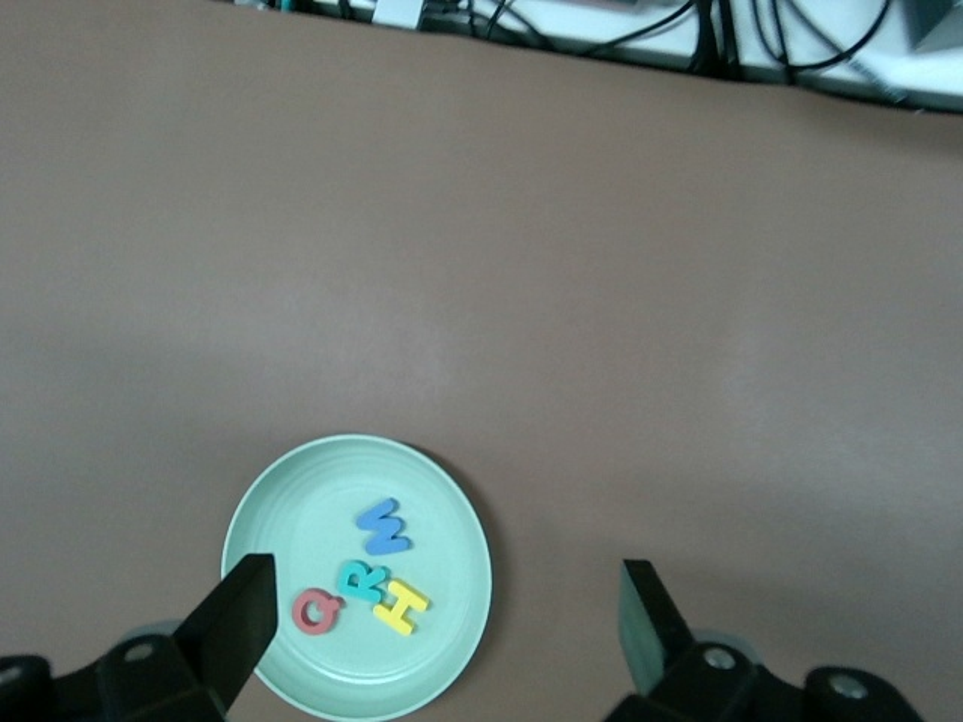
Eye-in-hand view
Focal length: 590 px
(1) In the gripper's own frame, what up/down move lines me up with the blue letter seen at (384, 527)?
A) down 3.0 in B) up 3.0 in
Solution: A
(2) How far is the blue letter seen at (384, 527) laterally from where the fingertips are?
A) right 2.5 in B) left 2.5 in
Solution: B
